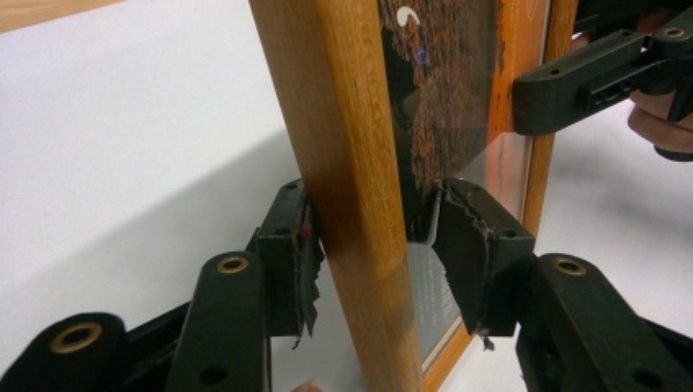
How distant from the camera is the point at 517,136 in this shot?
128 millimetres

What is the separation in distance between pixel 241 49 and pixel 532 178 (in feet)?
0.748

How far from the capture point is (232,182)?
0.201 metres

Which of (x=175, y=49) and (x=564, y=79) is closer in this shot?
(x=564, y=79)

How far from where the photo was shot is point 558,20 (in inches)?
4.77

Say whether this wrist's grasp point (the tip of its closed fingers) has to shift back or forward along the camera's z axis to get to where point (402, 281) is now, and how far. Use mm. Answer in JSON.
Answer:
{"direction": "back", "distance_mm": 23}

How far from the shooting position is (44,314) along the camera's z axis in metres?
0.148

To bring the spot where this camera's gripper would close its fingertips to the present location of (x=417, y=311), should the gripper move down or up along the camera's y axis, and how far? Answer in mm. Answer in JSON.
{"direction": "down", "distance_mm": 31}

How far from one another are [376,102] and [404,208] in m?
0.030

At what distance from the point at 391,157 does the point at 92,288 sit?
157mm

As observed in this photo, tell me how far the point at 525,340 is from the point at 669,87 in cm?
12.1

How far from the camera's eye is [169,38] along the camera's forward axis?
0.270m

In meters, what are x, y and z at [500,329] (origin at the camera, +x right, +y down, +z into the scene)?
(0.034, 0.029, 0.077)

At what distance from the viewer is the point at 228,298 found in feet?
0.200

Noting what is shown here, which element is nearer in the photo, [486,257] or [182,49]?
[486,257]

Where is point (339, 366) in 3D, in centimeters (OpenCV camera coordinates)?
(-0.3, 7.4, 15.4)

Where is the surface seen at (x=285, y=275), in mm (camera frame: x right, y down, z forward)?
(-13, 17, 75)

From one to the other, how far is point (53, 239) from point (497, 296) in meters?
0.194

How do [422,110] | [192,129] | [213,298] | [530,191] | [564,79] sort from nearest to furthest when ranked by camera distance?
[213,298] → [422,110] → [564,79] → [530,191] → [192,129]

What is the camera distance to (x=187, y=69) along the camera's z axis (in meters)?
0.251

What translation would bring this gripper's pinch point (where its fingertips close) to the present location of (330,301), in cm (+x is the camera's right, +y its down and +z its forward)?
(-1.7, 4.8, 5.8)

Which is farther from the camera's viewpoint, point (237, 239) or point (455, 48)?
point (237, 239)

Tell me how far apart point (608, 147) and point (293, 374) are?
0.285 meters

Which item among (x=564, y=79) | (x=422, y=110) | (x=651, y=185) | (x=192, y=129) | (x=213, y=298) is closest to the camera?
(x=213, y=298)

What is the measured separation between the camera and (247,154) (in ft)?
0.704

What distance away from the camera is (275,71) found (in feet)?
0.229

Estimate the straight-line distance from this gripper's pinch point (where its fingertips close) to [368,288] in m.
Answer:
0.033
